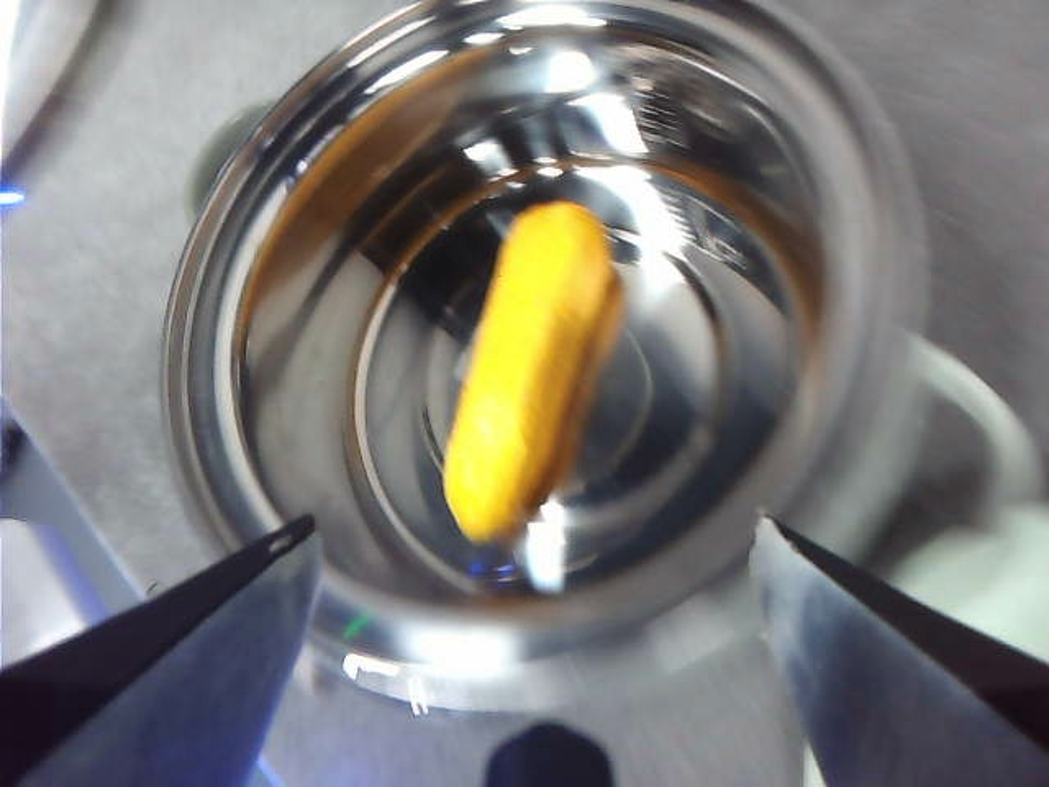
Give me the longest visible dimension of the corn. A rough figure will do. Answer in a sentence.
From one end to the other, the corn is roughly 135 mm.
